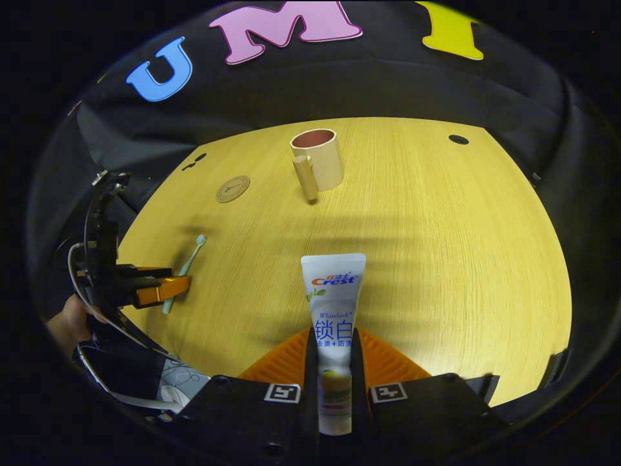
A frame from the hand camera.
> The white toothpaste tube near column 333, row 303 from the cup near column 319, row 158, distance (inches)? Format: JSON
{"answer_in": 10.3}
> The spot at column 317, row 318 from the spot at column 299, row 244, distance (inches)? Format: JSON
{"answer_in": 7.6}
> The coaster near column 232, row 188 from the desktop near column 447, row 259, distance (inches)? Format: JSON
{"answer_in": 18.2}
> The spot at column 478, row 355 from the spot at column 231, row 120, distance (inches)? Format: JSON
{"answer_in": 36.7}
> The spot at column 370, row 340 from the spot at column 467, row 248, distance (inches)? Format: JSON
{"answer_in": 8.9}
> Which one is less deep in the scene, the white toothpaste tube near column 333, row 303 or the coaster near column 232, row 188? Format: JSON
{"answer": "white toothpaste tube"}
